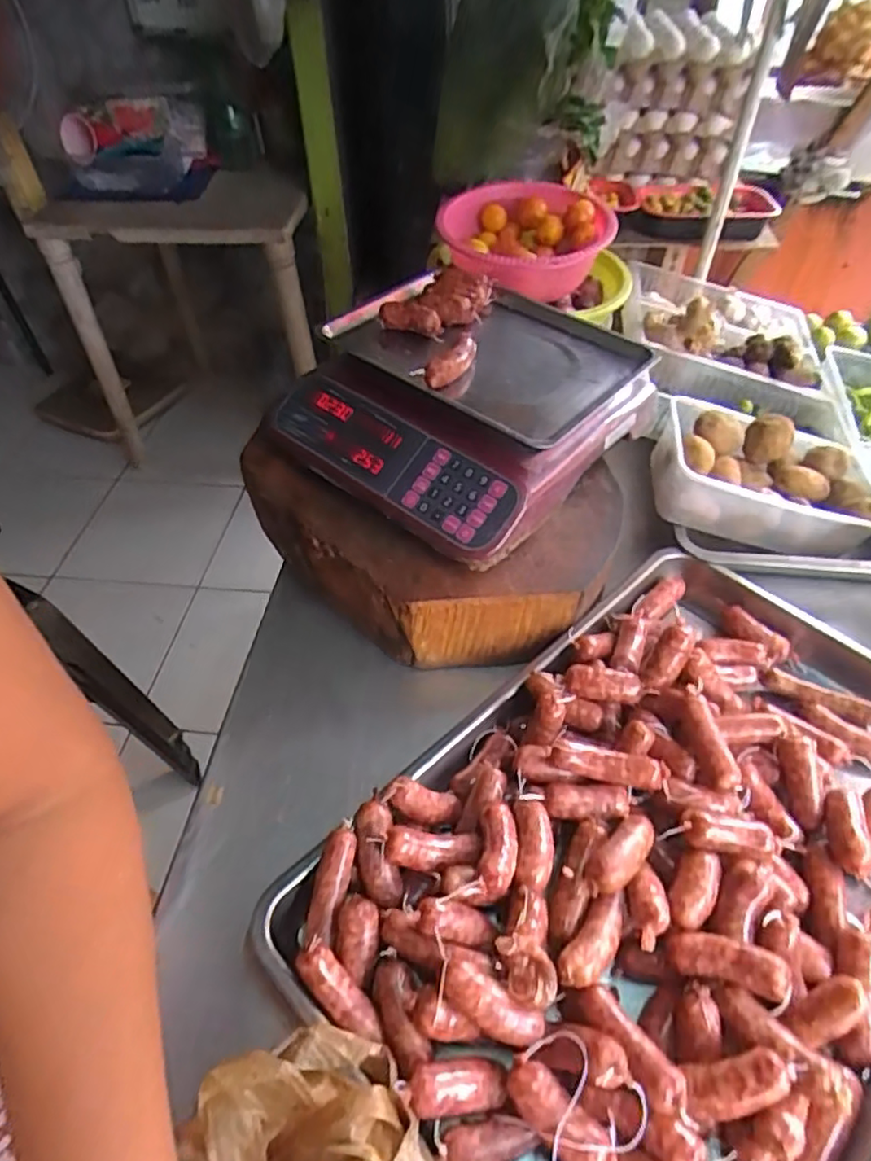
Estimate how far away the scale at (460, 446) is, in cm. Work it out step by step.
Opposite edges: (333, 330), (574, 485)
True size: about 32.3 cm
Size in the image = sqrt((574 - 333)^2 + (485 - 330)^2) = 287 px
Focal length: about 640 px
Distance from the camera = focal length * true size / size in the image = 640 * 32.3 / 287 = 72.0 cm
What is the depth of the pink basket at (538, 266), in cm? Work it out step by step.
Opposite edges: (435, 228), (617, 228)
True size: about 25.1 cm
Size in the image = 617 - 435 = 182 px
Distance from the camera = focal length * true size / size in the image = 640 * 25.1 / 182 = 88.3 cm
